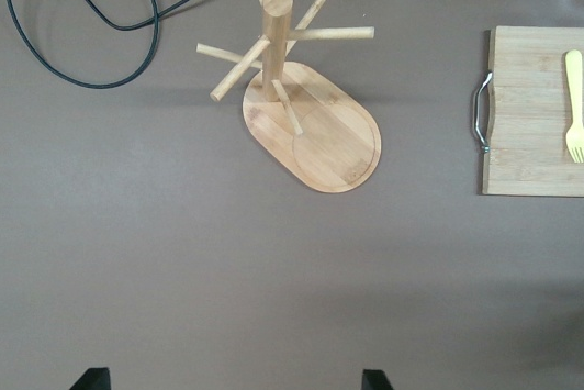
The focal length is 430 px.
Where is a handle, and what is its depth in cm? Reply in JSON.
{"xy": [572, 58], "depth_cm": 59.7}
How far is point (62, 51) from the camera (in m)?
0.617
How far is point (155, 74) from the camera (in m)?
0.619
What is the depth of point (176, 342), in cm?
64.4
